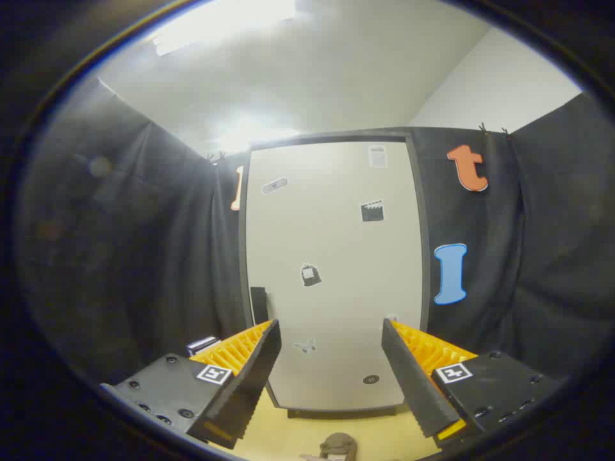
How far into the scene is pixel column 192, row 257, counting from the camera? roughly 100.7 cm
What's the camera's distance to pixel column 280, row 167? roughly 42.8 cm
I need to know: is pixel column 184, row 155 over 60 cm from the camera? yes
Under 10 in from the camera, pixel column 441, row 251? no
